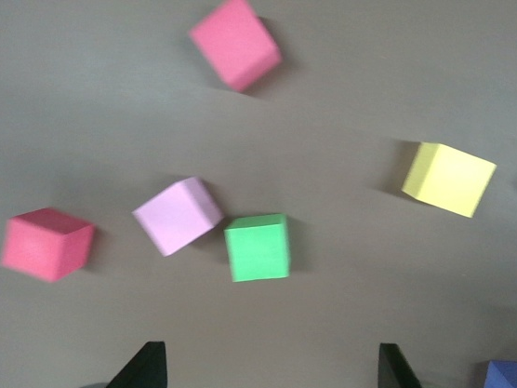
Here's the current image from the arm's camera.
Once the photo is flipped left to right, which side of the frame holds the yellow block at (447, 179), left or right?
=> left
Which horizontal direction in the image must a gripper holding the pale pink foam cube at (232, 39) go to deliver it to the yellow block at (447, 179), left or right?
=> right
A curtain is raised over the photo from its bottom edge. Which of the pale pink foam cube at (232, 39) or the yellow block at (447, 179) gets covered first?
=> the yellow block
